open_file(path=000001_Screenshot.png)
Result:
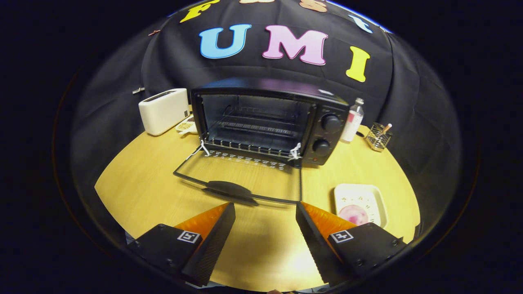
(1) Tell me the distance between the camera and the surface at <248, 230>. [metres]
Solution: 0.199
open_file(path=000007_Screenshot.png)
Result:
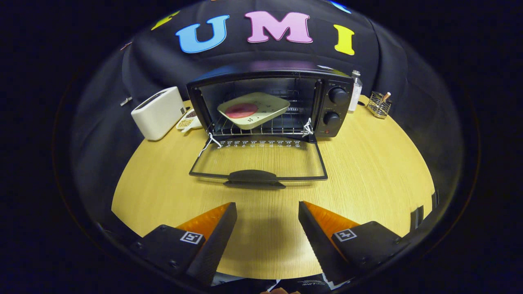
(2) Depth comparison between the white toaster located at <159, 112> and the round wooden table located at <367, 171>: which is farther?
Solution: white toaster
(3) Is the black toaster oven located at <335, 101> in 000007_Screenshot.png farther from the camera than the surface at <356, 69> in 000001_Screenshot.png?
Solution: No
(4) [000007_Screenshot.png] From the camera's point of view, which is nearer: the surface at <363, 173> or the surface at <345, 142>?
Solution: surface at <363, 173>
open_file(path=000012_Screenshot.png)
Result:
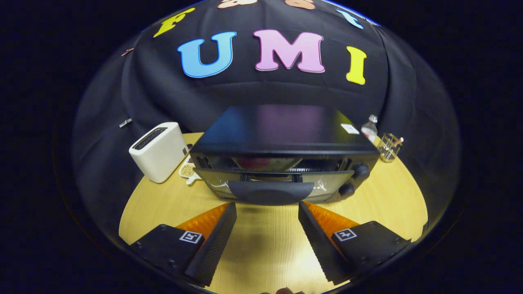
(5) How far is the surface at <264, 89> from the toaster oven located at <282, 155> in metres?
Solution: 0.594
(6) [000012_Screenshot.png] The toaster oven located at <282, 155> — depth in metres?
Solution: 0.184
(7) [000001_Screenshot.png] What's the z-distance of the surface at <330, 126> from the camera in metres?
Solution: 0.228
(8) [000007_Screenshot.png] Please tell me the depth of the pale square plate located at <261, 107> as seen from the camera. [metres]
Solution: 0.290
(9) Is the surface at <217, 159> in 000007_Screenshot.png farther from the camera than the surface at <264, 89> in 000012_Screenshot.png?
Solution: No
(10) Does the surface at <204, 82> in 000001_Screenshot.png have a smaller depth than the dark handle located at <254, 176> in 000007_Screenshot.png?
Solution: No
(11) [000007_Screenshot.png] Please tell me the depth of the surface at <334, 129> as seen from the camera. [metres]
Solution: 0.280
